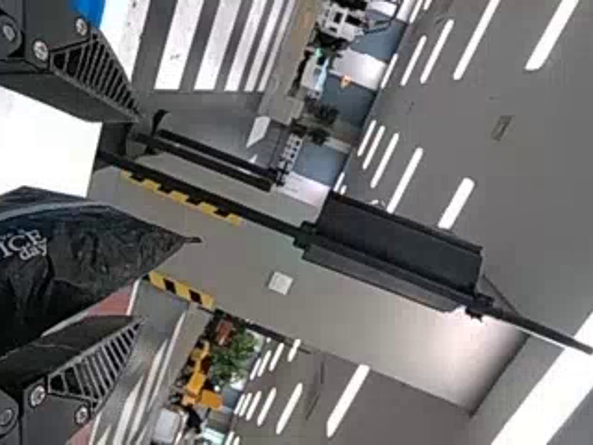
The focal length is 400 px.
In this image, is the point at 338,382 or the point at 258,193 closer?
the point at 258,193

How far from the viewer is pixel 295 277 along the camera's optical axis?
8.201ft

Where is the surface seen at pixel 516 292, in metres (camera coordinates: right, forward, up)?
(1.497, 2.789, -0.476)

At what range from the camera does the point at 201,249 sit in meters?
2.511

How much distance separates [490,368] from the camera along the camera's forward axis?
2.533m

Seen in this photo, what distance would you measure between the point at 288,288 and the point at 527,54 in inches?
136.63

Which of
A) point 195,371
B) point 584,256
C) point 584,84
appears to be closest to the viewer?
point 584,256

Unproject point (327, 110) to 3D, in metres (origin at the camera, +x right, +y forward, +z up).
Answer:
(0.908, 12.118, 3.387)

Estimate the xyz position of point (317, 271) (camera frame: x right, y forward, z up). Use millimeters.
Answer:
(128, 2476, -302)

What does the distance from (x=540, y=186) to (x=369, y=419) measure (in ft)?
9.313

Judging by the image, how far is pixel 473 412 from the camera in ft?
8.788

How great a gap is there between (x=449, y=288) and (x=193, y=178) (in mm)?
1695

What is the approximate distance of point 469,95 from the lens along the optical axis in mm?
5197

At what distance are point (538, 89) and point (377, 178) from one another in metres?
5.091

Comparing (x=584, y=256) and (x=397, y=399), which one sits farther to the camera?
(x=397, y=399)

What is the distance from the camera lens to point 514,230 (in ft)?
10.149

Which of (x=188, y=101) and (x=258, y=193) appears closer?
(x=258, y=193)

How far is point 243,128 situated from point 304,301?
3784 millimetres

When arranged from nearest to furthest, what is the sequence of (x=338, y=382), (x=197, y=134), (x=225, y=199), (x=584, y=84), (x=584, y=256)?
(x=225, y=199), (x=584, y=256), (x=584, y=84), (x=197, y=134), (x=338, y=382)

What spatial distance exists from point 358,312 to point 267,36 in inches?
151.87

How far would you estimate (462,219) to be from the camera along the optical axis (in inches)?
159.21

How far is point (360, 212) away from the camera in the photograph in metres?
1.709

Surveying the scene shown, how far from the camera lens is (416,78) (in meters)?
8.744
